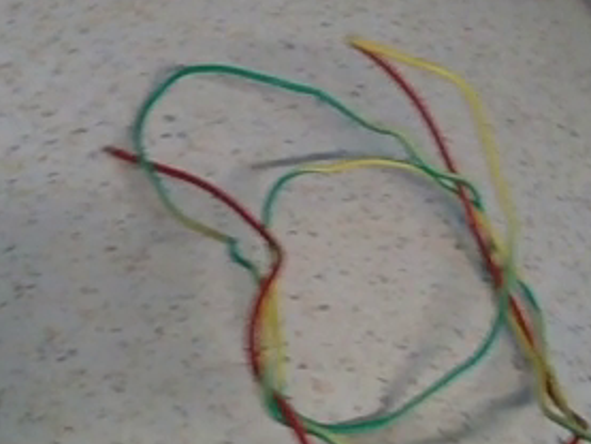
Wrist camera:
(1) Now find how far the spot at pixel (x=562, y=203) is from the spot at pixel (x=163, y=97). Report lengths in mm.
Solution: approximately 187 millimetres
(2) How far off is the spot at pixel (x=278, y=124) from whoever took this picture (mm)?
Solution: approximately 349 millimetres
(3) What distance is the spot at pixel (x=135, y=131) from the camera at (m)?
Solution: approximately 0.32 metres
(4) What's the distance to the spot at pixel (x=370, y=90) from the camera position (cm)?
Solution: approximately 38 centimetres
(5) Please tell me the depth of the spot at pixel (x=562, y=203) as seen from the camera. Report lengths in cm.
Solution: approximately 39 centimetres
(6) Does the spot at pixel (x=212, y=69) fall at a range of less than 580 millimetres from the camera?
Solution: yep
